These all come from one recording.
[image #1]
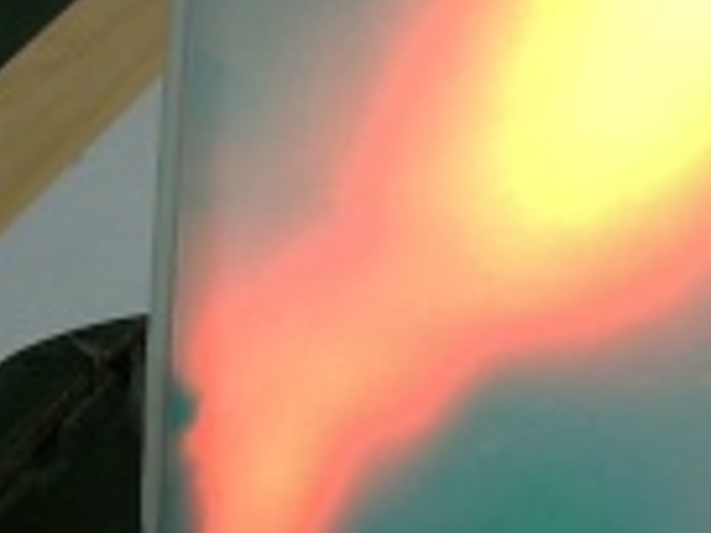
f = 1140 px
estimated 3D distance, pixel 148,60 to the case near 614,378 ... 38 cm
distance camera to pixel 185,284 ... 8 cm
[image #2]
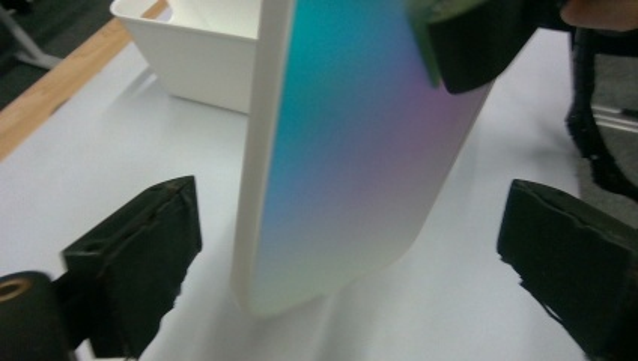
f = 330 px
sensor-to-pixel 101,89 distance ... 36 cm
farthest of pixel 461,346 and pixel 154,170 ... Pixel 154,170
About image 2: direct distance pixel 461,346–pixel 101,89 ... 42 cm
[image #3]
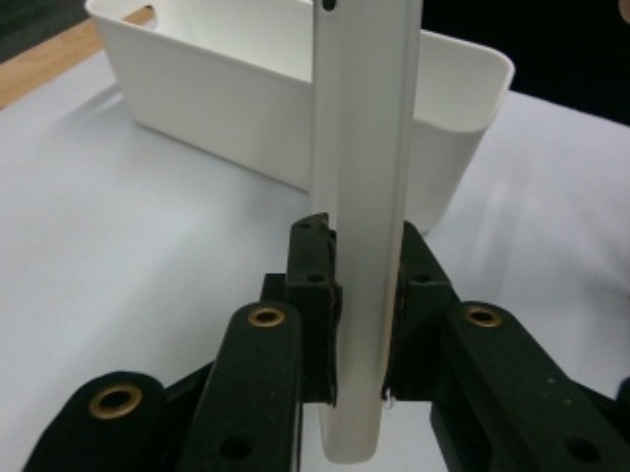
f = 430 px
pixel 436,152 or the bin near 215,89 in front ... Pixel 436,152
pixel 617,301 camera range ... 27 cm
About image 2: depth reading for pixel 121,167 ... 30 cm
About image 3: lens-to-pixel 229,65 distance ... 26 cm
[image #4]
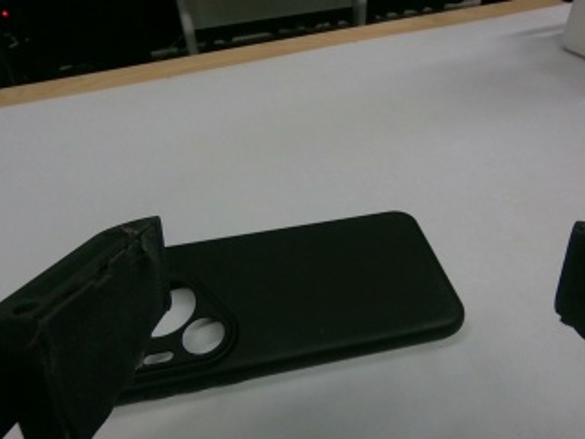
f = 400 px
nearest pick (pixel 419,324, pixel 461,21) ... Pixel 419,324
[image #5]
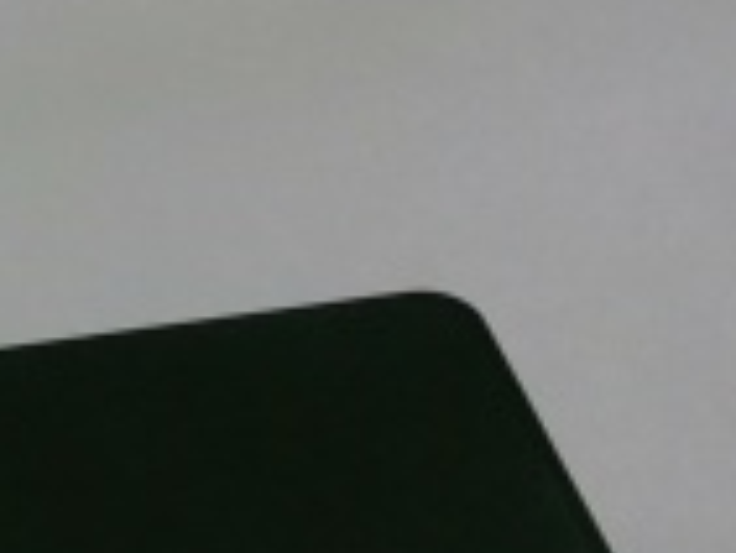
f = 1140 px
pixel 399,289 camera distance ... 24 cm
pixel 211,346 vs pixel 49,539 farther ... Pixel 211,346
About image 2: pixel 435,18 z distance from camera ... 6 cm
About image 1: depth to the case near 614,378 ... 8 cm
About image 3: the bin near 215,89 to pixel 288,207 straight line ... 9 cm
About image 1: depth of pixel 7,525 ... 7 cm
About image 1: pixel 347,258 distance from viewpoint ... 8 cm
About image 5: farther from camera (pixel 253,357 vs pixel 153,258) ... Pixel 153,258
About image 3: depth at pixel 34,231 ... 28 cm
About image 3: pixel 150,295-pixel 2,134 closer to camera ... Pixel 150,295
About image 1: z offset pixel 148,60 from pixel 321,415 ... 35 cm
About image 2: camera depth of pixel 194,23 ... 35 cm
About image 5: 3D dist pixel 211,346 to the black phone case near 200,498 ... 4 cm
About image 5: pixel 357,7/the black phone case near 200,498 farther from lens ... Pixel 357,7
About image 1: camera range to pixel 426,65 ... 8 cm
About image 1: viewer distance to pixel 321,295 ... 8 cm
